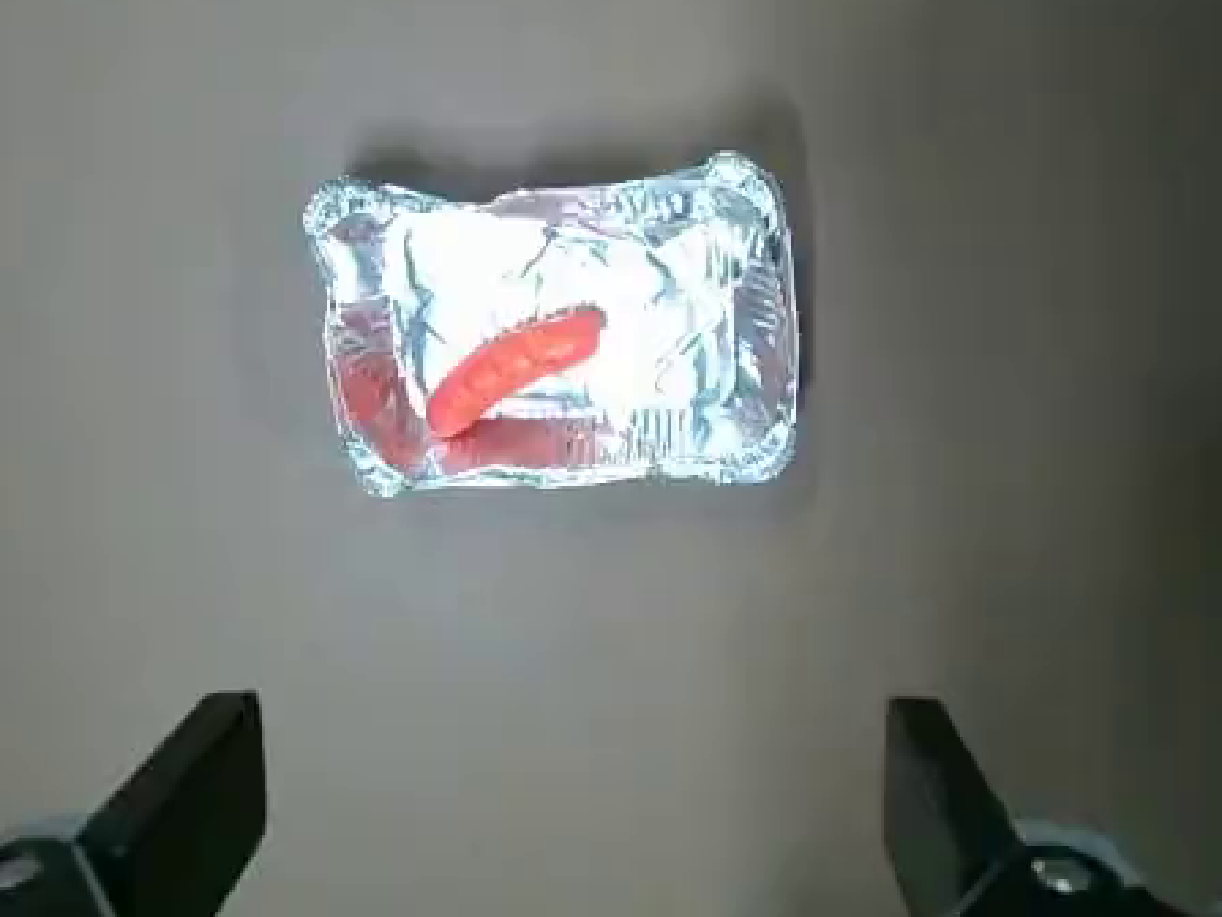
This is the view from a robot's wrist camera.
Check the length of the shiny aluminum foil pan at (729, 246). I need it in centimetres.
It measures roughly 22.9 cm.
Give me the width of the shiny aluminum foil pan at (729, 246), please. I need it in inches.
About 5.8 in, judging by the image.
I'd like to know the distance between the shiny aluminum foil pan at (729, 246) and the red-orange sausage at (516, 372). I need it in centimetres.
My estimate is 12.3 cm.
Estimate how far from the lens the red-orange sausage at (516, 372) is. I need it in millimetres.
Roughly 532 mm from the viewpoint.
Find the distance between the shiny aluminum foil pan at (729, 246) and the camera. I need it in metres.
About 0.514 m.
